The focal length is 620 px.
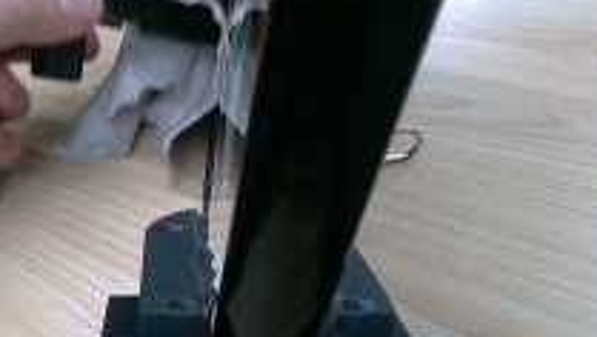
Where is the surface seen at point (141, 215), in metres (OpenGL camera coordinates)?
(-0.066, -0.020, -0.253)

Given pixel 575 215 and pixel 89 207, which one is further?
pixel 89 207

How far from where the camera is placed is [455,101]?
0.289 metres

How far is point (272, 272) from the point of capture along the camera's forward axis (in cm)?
6.8

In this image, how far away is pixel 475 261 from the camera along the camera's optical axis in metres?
0.216

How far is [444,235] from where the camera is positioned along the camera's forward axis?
0.227 meters

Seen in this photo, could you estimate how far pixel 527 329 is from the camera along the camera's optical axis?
0.194 meters

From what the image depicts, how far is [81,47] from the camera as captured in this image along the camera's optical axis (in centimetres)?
26.2

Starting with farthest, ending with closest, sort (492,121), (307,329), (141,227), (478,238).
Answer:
(492,121) → (141,227) → (478,238) → (307,329)

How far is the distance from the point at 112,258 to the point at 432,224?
0.396 ft

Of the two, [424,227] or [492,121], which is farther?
[492,121]

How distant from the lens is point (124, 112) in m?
0.286

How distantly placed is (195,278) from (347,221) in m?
0.030

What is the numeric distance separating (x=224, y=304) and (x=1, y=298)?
189 mm

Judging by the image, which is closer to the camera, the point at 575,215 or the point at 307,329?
the point at 307,329

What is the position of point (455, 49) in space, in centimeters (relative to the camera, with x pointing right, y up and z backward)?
(7.3, 5.6, -32.3)

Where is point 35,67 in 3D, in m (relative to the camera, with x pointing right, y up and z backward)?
(-0.114, 0.045, -0.260)

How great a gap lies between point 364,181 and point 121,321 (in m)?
0.045

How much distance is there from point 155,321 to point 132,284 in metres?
0.157

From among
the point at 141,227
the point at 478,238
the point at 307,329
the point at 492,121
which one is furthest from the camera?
the point at 492,121

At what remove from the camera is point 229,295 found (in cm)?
7.1

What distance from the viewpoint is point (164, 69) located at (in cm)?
27.9

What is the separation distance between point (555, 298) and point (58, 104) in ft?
0.861
